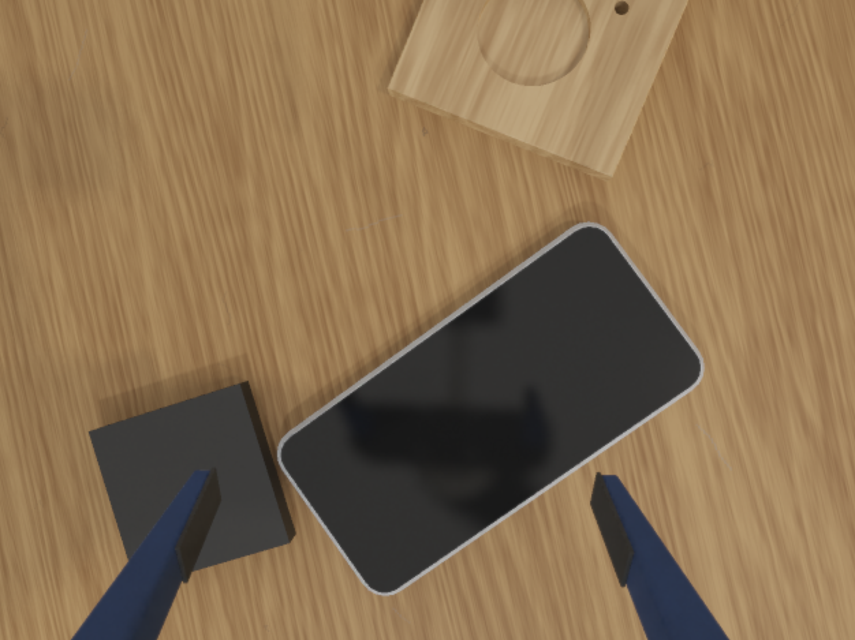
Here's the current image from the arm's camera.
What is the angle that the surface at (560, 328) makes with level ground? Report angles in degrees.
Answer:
0°
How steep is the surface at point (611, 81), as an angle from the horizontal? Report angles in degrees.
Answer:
0°
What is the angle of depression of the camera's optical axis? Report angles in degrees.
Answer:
86°
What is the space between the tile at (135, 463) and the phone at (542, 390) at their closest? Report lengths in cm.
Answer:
0.4 centimetres
